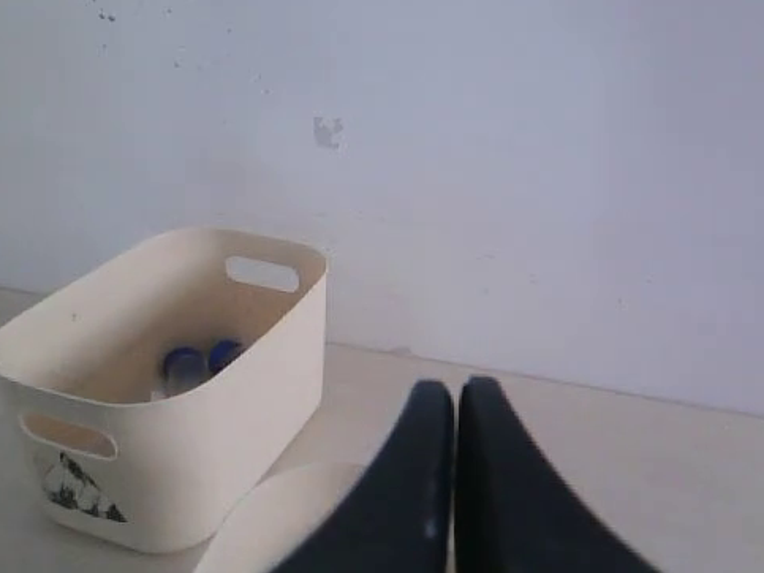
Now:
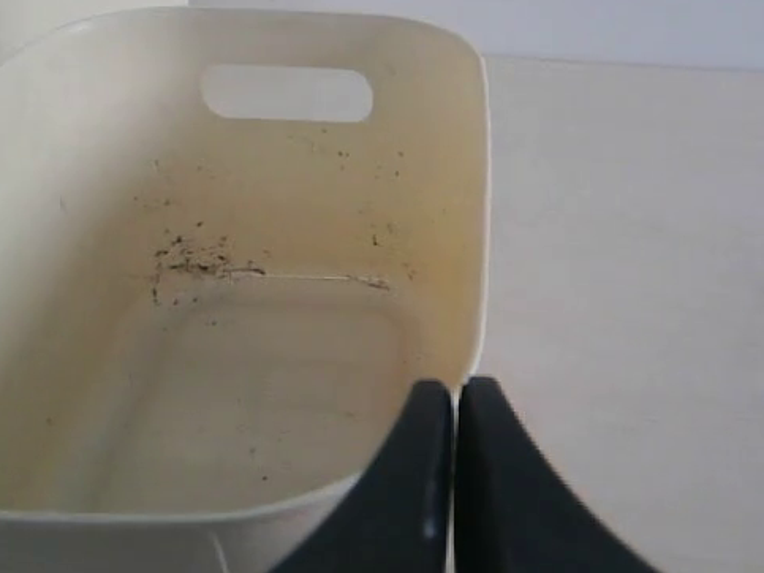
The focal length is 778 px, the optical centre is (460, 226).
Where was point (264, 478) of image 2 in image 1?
out of view
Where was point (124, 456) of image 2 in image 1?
out of view
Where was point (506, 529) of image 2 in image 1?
on the gripper
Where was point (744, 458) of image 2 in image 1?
out of view
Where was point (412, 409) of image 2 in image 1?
on the gripper
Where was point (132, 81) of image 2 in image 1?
[296, 515]
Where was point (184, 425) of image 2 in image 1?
out of view
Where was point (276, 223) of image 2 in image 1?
out of view
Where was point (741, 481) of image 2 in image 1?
out of view
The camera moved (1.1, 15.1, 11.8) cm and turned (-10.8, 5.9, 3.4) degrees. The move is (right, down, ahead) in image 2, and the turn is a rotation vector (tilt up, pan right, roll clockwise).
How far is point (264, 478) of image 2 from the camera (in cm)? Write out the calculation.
Same point in image 1: out of view, so can't triangulate
Estimated depth ~ 31.4 cm
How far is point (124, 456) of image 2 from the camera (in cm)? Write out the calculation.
Same point in image 1: out of view, so can't triangulate
Estimated depth ~ 32.1 cm
